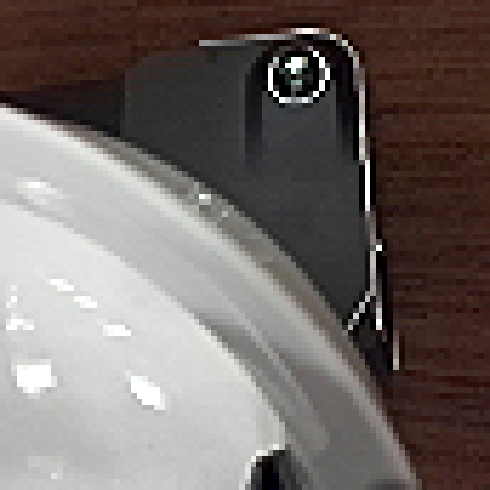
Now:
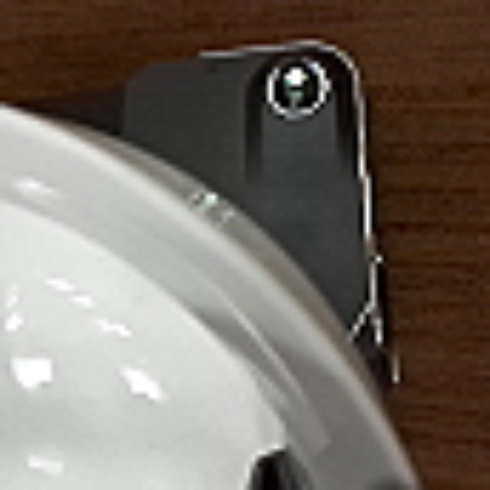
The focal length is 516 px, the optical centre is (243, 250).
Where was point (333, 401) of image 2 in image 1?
moved
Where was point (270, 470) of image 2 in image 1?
on the gripper
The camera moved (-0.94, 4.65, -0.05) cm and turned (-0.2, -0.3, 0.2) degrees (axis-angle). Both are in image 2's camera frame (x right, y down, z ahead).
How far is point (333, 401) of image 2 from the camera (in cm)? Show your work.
Match in image 1: it moved, so can't triangulate
Depth by eye ≈ 12.4 cm
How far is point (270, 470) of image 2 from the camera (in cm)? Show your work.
Match in image 1: it moves with the camera, so can't triangulate
Depth by eye ≈ 12.2 cm
